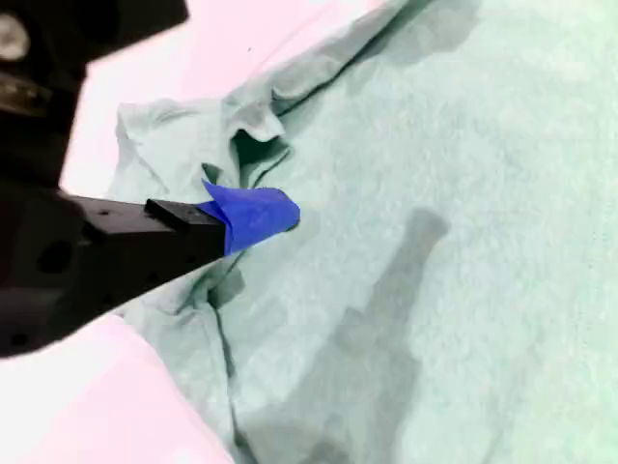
If I'm looking through this camera, how far away is the surface at (101, 102)? (in cm) No need to be exact.

30

The surface at (194, 53) from the surface at (101, 102), distance? (in cm) No need to be exact.

9

How far apart are the surface at (148, 59) and the surface at (98, 102) in real space, point to point? (in cm) No need to be exact.

6

